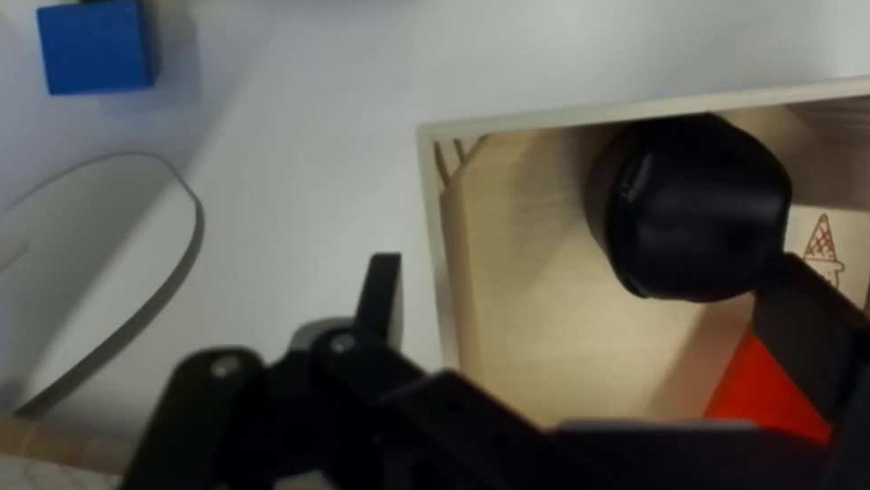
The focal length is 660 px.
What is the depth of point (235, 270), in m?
0.242
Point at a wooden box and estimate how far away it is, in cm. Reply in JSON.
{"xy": [533, 273], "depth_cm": 23.1}
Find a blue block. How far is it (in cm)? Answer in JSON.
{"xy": [97, 47], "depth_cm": 21.7}
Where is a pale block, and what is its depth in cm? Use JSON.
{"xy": [833, 250], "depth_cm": 19.1}
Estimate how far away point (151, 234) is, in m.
0.240
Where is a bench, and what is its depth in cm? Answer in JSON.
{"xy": [296, 148], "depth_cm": 23.5}
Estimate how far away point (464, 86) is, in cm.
22.7
